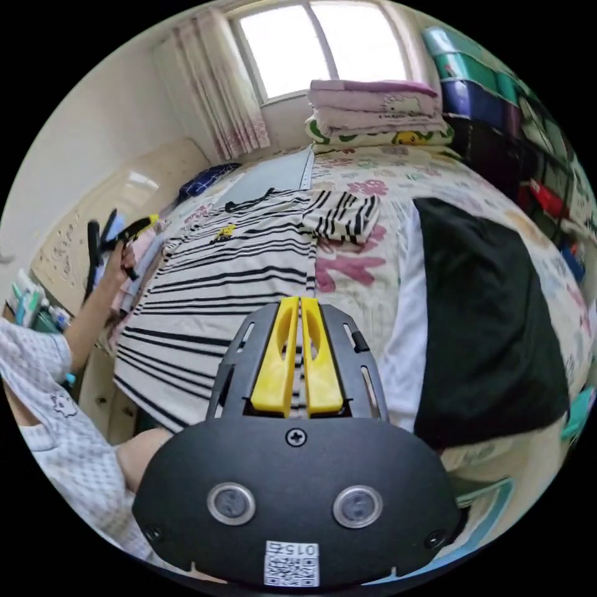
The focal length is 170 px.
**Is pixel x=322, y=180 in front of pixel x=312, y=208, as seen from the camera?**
nope

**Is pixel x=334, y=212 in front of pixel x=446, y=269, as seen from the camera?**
nope

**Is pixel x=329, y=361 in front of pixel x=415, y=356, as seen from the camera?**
yep

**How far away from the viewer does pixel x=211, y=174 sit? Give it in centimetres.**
140.7

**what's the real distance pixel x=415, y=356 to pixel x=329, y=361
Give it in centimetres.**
19.8

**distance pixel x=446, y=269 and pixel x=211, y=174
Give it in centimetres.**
209.1

